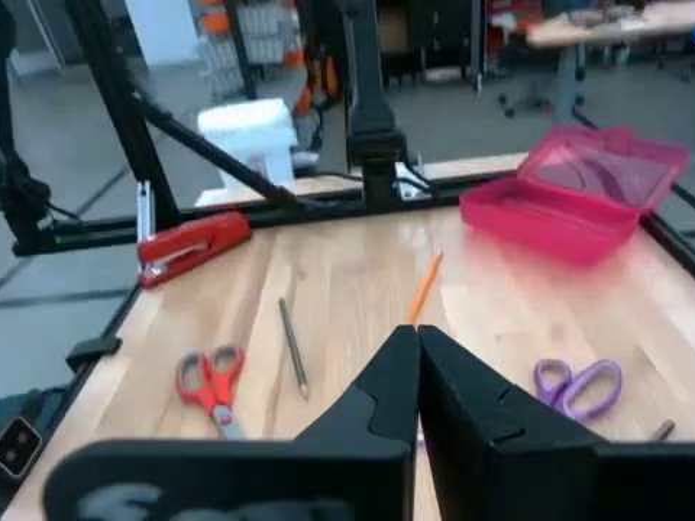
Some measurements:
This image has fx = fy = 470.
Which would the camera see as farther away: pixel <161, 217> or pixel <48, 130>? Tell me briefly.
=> Farther: pixel <48, 130>
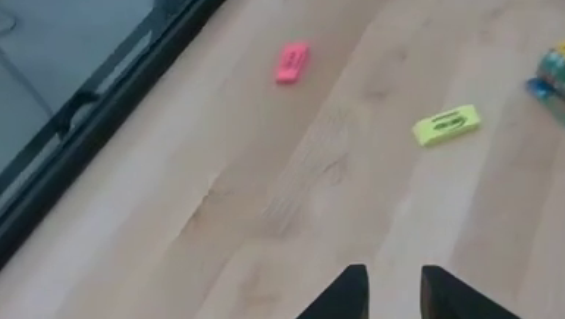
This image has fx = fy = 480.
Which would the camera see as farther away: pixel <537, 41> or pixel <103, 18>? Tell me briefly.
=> Farther: pixel <103, 18>
